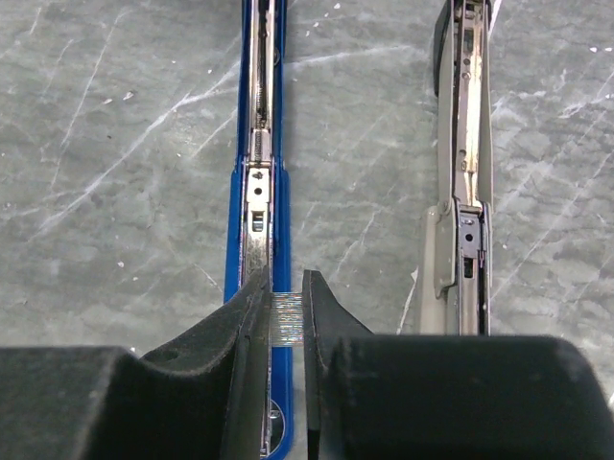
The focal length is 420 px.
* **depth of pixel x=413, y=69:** 26.3 cm
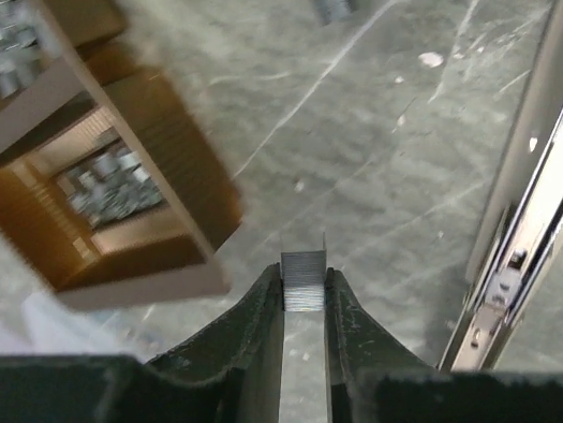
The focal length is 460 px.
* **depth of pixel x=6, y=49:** 28.0 cm
